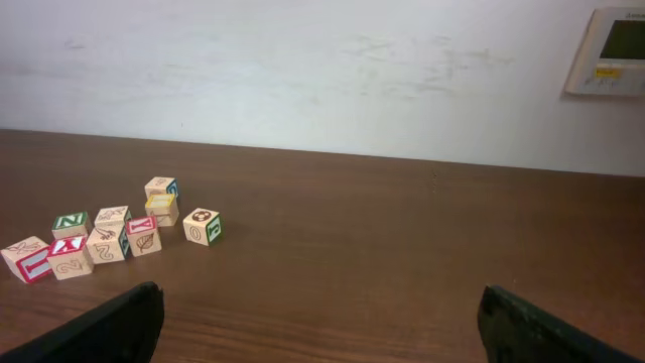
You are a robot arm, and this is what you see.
The left-right offset of the round symbol at (200, 216) with respect to the end effector is 144 millimetres left.
The distance separating the red-lettered block at (25, 253) from the fingertips is 366 millimetres.
